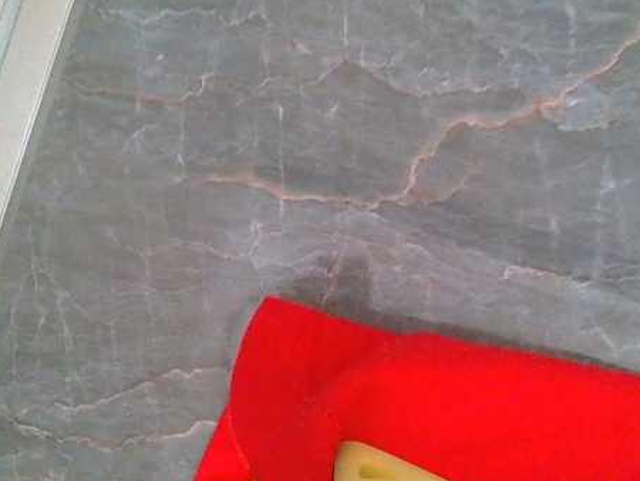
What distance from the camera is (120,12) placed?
0.230m

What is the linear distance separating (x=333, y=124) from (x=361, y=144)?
0.045 feet

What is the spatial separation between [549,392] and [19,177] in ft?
0.729

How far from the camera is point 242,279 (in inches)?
8.62

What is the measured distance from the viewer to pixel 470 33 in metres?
0.226

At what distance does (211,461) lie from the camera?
21.1cm

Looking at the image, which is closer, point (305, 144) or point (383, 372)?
point (383, 372)

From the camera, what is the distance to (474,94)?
224 mm

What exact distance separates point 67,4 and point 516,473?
0.252 meters

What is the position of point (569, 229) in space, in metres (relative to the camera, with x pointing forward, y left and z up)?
(0.218, -0.098, 0.004)

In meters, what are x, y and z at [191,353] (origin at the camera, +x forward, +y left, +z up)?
(0.217, 0.050, -0.044)

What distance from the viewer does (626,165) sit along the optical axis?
0.220 m

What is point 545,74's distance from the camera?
224 millimetres

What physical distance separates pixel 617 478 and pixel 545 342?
0.177ft

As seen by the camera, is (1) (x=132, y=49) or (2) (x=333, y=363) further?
(1) (x=132, y=49)

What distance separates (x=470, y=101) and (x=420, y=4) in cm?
4.4

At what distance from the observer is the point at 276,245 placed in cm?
22.0

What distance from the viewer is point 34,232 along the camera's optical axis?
22.2cm

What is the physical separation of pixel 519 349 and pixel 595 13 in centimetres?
13.7

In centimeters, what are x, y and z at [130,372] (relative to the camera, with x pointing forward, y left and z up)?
(21.7, 7.5, -5.2)

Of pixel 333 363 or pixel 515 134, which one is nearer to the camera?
pixel 333 363
